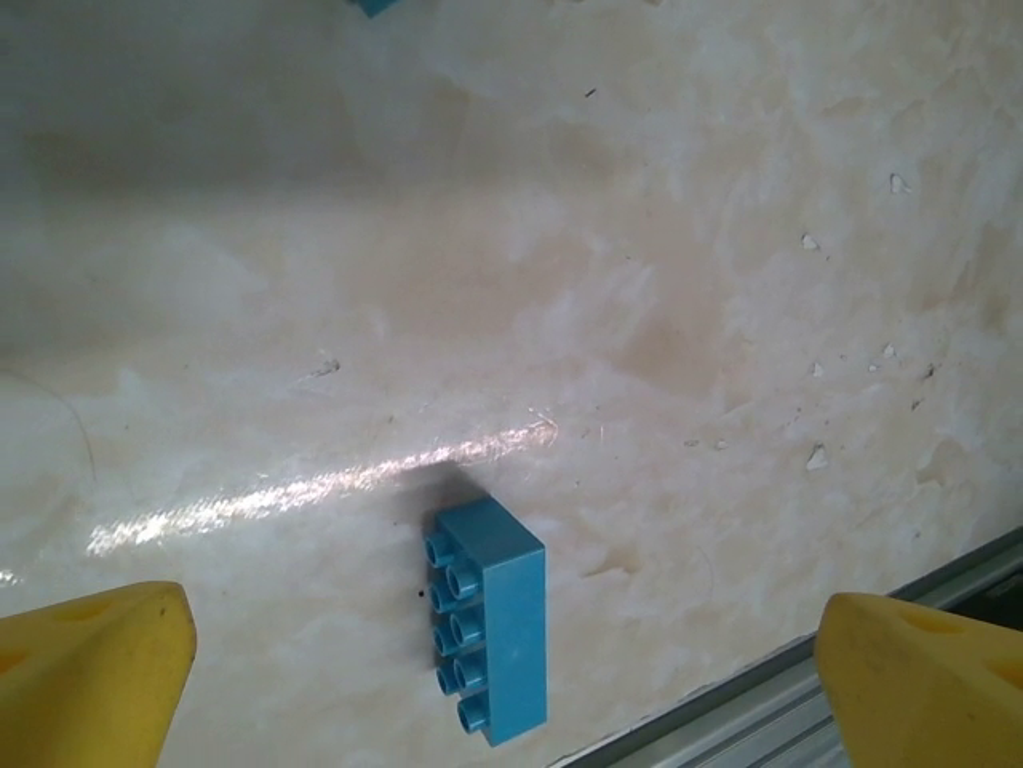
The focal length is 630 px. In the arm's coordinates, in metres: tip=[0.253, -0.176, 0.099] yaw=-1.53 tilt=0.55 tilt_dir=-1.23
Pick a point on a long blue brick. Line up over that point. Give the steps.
Long blue brick: at (488, 631)
Where the gripper would land: (340, 435)
Gap right in the image ≈ 0.028 m
Gap up in the image ≈ -0.050 m
Image right, in the arm's axes = (cos(yaw), sin(yaw)) = (cos(-1.53), sin(-1.53)) = (0.041, -0.999)
Image up, in the arm's axes = (-sin(yaw), cos(yaw)) = (0.999, 0.041)
Move = gap right × image right + gap up × image up = 0.028 × (0.041, -0.999) + (-0.050) × (0.999, 0.041) = (-0.049, -0.030) m
Target = tip + move = (0.253, -0.176) + (-0.049, -0.030) = (0.204, -0.206) m
Length of the move = √((-0.049)² + (-0.030)²) = 0.057 m
Already lined up (within 0.02 m)? 0.057 ≥ 0.02, so no
